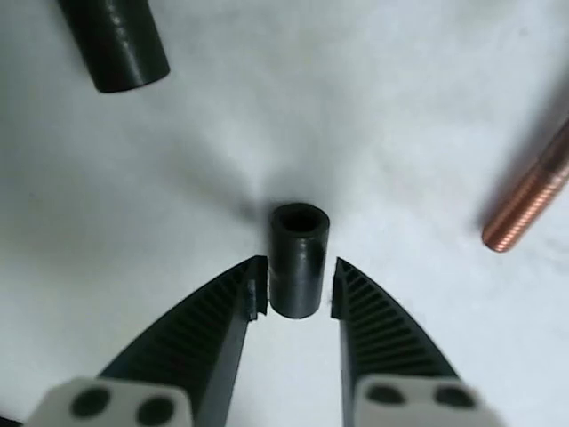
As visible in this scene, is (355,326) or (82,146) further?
(82,146)

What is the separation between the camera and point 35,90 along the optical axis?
0.117m

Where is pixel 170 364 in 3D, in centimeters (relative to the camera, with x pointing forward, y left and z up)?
(8.8, 2.7, -3.3)

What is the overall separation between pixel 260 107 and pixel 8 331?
168mm

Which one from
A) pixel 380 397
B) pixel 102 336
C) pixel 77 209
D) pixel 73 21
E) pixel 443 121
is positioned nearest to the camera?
pixel 380 397

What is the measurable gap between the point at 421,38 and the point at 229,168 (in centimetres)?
6.7

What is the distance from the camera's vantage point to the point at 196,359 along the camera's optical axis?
0.089 metres

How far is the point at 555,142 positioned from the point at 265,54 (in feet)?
0.277

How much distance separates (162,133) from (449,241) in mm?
104

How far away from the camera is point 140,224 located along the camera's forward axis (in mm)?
145

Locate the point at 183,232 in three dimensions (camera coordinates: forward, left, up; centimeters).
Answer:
(14.6, 4.0, -0.7)

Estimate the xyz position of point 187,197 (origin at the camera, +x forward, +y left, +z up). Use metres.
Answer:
(0.137, 0.036, 0.006)

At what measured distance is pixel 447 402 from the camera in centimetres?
7.3

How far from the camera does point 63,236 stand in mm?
151

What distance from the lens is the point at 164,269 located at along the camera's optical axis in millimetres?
158

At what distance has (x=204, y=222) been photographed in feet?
0.468

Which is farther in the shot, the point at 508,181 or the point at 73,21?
the point at 508,181

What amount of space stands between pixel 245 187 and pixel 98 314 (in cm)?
9.9

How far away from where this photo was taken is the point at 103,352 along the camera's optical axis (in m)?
0.196

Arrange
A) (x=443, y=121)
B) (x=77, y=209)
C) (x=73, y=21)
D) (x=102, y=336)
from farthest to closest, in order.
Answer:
1. (x=102, y=336)
2. (x=77, y=209)
3. (x=443, y=121)
4. (x=73, y=21)

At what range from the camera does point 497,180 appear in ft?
0.418

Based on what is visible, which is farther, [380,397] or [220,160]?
[220,160]
